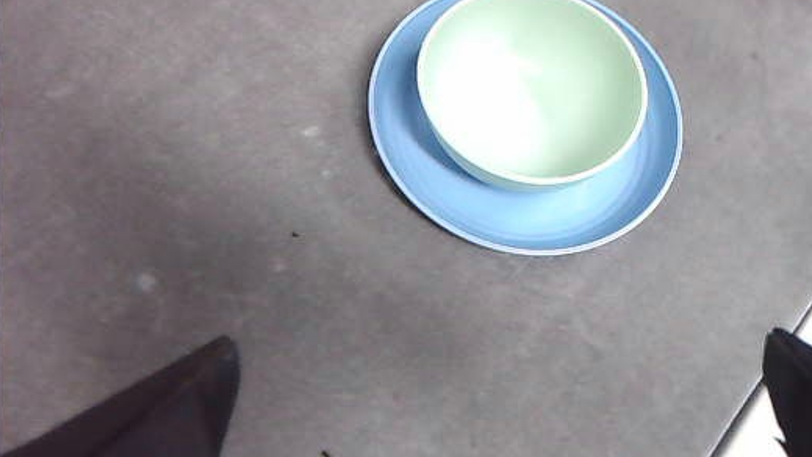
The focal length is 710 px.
How far laterally do the gripper fingers have to travel to be aligned with the plate at pixel <581, 216>? Use a full sentence.
The off-center distance of the plate at pixel <581, 216> from the gripper centerline is 0.047 meters right.
Which direction, left or right, aligns the end effector with the bowl at pixel <529, 79>? Use a full sentence.
Aligning the TCP with the bowl at pixel <529, 79> requires a shift to the right.
how far till the fingertips are even with the plate at pixel <581, 216>
Use a full sentence.
For the fingertips to be even with the plate at pixel <581, 216>, the arm must advance 0.301 meters.
Determine if the end effector, advanced 0.2 meters along its pointing direction, would still be short of the bowl at pixel <529, 79>. Reply YES or NO.
YES
